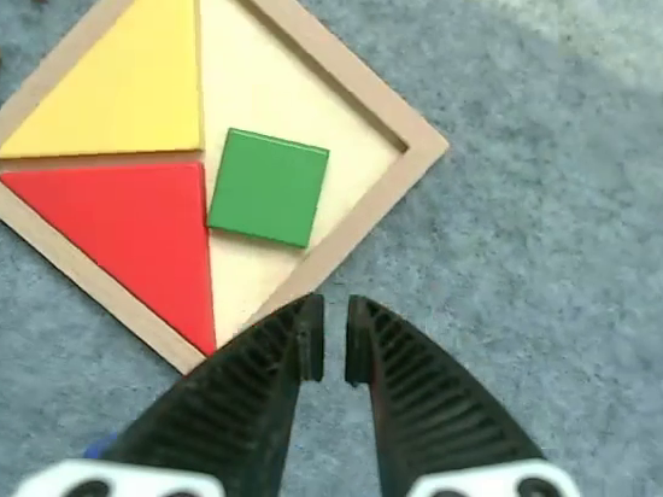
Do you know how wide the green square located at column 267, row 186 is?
approx. 35 mm

